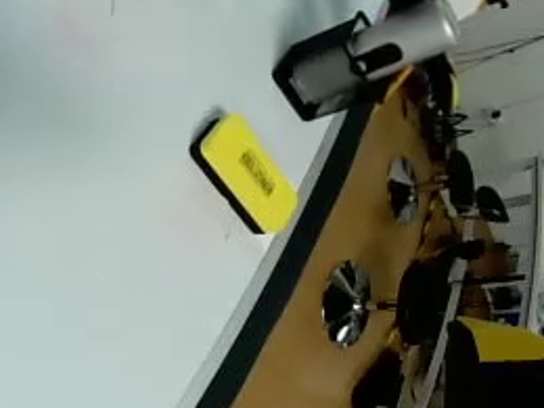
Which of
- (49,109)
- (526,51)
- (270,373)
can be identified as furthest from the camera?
(526,51)

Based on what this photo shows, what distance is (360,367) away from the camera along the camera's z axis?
194.7 centimetres

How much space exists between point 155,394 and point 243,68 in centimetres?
31.5

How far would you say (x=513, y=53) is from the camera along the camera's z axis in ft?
7.84

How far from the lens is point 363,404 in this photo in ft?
6.20

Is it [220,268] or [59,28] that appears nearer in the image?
[59,28]

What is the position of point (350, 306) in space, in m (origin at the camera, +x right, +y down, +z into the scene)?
(0.341, 0.440, 1.838)

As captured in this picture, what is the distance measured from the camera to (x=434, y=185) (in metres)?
2.64

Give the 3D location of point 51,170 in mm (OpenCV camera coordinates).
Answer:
(-150, -20, 275)

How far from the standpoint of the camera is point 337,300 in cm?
181.0

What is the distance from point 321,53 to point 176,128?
0.553 feet

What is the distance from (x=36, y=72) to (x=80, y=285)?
0.16 m

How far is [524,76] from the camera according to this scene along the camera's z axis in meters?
2.47

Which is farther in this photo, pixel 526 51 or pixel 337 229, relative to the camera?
pixel 526 51

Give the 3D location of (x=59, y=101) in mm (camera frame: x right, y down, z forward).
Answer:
(-151, -71, 283)

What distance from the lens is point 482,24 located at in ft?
7.68

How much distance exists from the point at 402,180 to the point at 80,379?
2.28 m

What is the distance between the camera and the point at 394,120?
242.8 cm

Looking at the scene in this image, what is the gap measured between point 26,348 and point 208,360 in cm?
15.8

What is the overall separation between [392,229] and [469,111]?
1.23m

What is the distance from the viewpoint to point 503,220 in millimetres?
1904

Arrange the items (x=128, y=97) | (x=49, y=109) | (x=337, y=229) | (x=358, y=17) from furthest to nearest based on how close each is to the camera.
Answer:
(x=337, y=229), (x=358, y=17), (x=128, y=97), (x=49, y=109)

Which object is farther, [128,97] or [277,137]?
[277,137]
